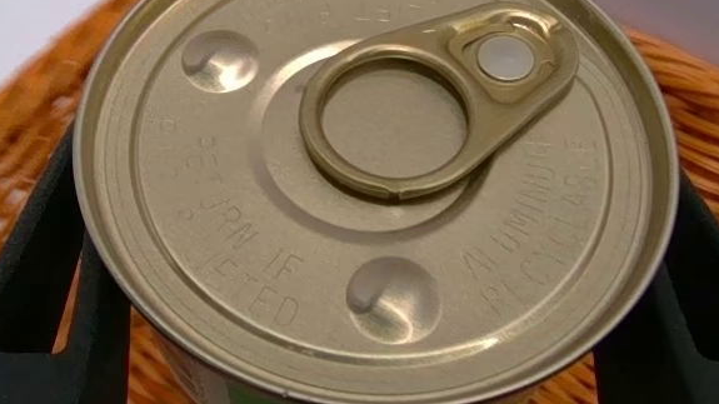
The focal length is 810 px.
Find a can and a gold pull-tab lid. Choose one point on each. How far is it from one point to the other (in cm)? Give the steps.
Can: at (378, 141), depth ≈ 9.1 cm
Gold pull-tab lid: at (495, 50), depth ≈ 9.5 cm
Offset across the image ≈ 1.8 cm
Depth offset = 9.5 - 9.1 = 0.4 cm
Distance = sqrt(offset across the image^2 + depth offset^2) = sqrt(1.8^2 + 0.4^2) = 1.8 cm
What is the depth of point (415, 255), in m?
0.085
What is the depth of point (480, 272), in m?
0.084
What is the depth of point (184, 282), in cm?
8.5
